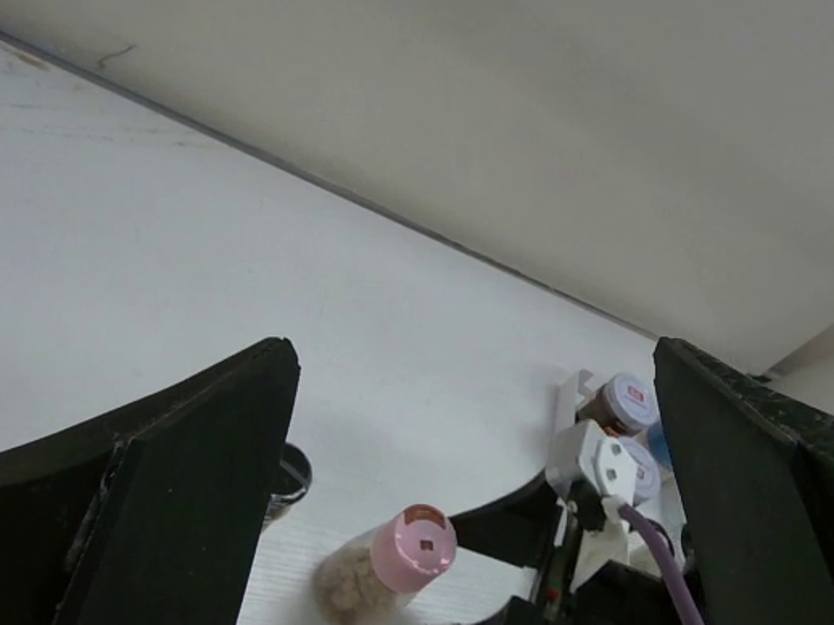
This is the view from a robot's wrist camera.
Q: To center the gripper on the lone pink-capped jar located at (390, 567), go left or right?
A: Left
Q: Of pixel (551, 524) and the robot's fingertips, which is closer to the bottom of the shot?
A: Pixel (551, 524)
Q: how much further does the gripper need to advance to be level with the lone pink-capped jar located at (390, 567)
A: Approximately 2.6cm
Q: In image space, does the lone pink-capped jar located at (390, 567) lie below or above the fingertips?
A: Below
